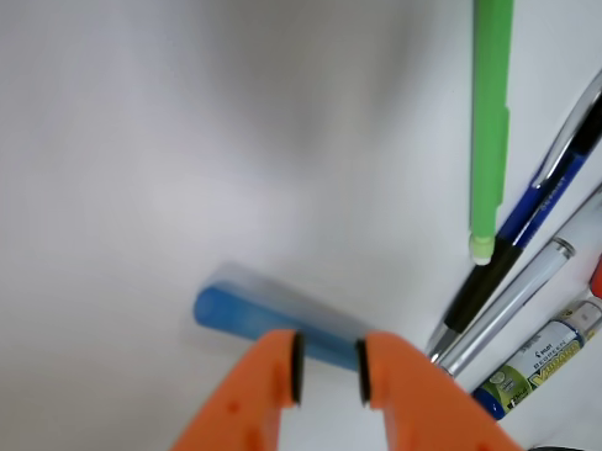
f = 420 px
is the spot at pixel (148, 238) behind the spot at pixel (412, 234) depth-wise
no
How far is the spot at pixel (178, 402) from the spot at pixel (148, 238), in inches?
They're about 1.9 inches apart.
I want to know how far the spot at pixel (45, 256) is from the camera. Use inches.
Somewhere near 2.9 inches.
Quick one: depth of the spot at pixel (323, 47), in inches?
I'd estimate 3.1 inches.
Find the real distance, not the image one, between the spot at pixel (568, 163) and the spot at pixel (45, 256). Use inches.
Just about 5.8 inches.
Which is closer to the camera if you compare the spot at pixel (568, 163) and the spot at pixel (178, 402)?
The spot at pixel (178, 402) is nearer the lens.
